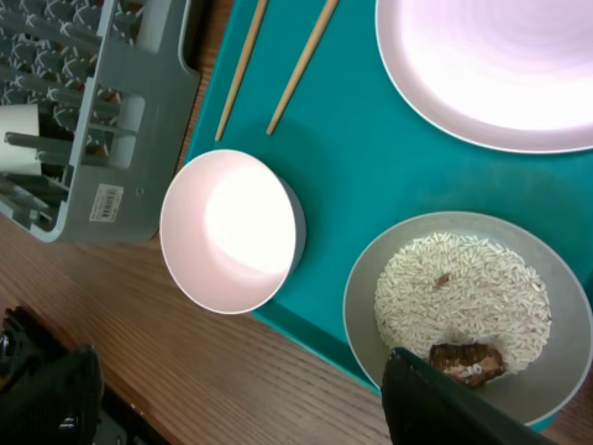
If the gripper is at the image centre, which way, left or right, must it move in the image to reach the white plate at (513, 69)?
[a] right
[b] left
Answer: [a]
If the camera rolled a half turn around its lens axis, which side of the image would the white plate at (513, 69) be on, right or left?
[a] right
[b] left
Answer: [b]
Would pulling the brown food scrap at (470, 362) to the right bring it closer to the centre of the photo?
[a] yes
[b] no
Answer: [b]
